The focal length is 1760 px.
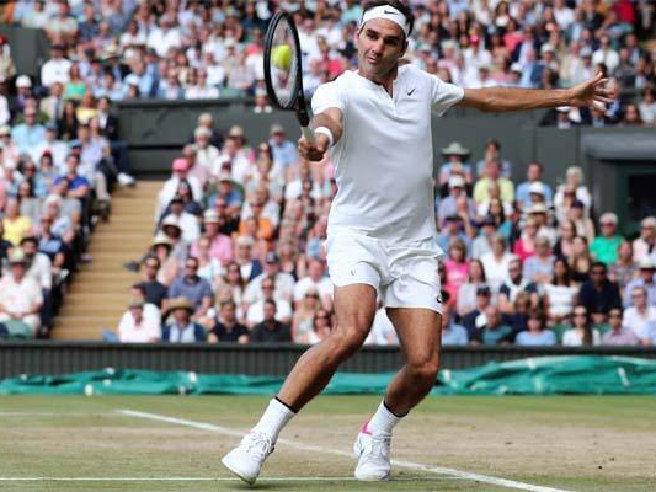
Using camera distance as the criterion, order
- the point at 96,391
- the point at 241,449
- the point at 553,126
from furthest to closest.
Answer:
1. the point at 553,126
2. the point at 96,391
3. the point at 241,449

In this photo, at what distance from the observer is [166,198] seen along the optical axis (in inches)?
978

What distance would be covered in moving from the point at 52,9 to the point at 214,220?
32.4ft

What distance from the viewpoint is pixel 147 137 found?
2833 centimetres

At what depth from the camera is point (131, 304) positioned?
2168cm

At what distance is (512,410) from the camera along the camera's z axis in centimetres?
1647

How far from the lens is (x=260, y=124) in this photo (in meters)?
26.8

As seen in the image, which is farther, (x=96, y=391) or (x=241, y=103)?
(x=241, y=103)

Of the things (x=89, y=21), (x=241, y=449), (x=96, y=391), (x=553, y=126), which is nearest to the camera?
(x=241, y=449)

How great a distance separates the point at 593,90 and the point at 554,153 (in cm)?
1741

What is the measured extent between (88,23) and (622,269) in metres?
12.7

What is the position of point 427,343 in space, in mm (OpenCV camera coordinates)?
(461, 452, 8150)

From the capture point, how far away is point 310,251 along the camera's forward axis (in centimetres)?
2281

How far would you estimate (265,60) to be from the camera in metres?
7.87

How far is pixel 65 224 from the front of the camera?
24.3 metres

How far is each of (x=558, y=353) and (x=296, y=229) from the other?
4267 millimetres

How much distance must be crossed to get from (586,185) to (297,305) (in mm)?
6426

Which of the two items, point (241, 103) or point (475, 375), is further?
point (241, 103)

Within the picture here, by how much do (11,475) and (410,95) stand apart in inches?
102

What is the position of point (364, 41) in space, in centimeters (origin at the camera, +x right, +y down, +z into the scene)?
(17, -95, 817)

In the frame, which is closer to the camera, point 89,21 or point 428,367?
point 428,367

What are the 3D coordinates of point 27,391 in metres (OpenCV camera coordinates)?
(-3.39, 1.65, 19.82)

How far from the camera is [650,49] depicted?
3075 centimetres
